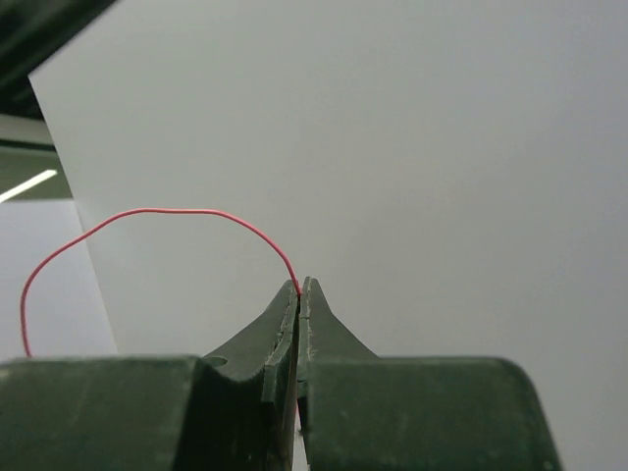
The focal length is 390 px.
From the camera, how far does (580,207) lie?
0.438m

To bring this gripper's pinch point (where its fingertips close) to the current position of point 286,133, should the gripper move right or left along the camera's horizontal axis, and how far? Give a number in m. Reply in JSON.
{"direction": "left", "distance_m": 0.037}

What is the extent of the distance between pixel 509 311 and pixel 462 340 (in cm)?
7.2

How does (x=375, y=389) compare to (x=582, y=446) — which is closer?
(x=375, y=389)

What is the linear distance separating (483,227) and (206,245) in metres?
0.435

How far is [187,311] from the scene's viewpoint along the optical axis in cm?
70.7

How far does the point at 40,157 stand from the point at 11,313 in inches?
104.40

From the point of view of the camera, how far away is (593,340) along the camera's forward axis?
0.454 metres

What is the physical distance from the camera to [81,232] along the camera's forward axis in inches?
30.78

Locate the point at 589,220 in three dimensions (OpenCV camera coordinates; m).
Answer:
(0.312, -0.021, 0.437)

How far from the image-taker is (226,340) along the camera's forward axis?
2.228 feet

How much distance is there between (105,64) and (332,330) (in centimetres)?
74.8

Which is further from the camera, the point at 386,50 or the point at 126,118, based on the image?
the point at 126,118

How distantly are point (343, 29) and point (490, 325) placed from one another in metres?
0.424

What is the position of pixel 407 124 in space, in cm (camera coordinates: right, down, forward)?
(11.5, -14.3, 48.6)

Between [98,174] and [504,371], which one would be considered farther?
[98,174]

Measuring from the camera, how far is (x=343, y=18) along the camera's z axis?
1.608 ft

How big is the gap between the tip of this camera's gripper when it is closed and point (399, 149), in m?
0.389

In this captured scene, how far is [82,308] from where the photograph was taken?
2.515ft

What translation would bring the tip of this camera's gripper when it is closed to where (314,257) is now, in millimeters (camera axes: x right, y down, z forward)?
(3, 10, 433)

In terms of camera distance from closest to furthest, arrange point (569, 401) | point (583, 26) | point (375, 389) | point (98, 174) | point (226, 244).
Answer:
point (375, 389)
point (583, 26)
point (569, 401)
point (226, 244)
point (98, 174)

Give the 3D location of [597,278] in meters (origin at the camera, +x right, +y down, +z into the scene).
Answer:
(0.326, 0.046, 0.444)

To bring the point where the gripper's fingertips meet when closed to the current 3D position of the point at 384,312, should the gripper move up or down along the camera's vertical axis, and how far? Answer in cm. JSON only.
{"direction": "down", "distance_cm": 8.7}

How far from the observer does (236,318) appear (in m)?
0.664

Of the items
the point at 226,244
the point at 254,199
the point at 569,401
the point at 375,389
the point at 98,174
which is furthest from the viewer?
the point at 98,174

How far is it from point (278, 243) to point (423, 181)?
0.771 ft

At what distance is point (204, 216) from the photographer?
25.66 inches
